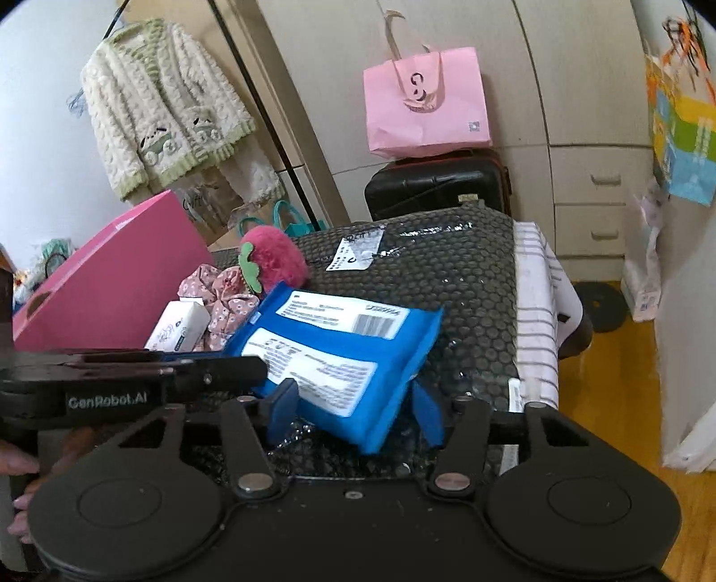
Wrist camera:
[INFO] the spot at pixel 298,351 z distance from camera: 17.9 cm
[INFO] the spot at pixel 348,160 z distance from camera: 100.4 cm
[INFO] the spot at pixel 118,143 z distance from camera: 74.2 cm
